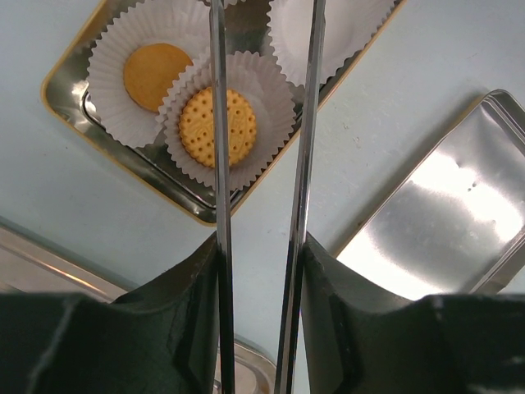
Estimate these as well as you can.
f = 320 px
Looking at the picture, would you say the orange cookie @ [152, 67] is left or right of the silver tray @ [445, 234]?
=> left
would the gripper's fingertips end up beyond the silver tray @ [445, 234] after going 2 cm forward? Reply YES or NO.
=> NO
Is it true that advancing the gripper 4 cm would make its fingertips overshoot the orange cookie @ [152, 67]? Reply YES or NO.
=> NO
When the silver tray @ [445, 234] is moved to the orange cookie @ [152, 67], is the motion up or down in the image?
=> up
